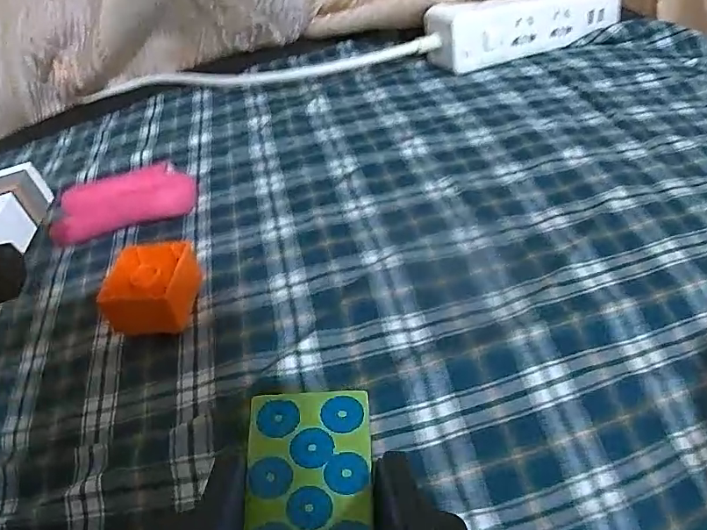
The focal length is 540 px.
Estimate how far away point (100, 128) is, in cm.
37.2
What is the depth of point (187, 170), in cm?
29.3
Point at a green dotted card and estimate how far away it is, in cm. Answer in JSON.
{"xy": [311, 523], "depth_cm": 11.3}
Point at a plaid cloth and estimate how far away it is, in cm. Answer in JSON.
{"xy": [533, 282], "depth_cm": 19.0}
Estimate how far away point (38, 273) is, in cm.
25.4
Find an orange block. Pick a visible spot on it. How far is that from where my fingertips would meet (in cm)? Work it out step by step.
Where the fingertips would meet: pixel (321, 476), depth ≈ 12.9 cm
Orange block: pixel (149, 288), depth ≈ 19.6 cm
Ahead = object depth - fingertip depth = 19.6 - 12.9 = 6.7 cm
Right of the fingertips ≈ -6.4 cm
Down from the fingertips ≈ -5.1 cm
Total distance = √(ahead² + right² + down²) = √(6.7² + (-6.4)² + (-5.1)²) = 10.6 cm
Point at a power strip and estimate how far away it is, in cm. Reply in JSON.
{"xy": [524, 38], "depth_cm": 32.7}
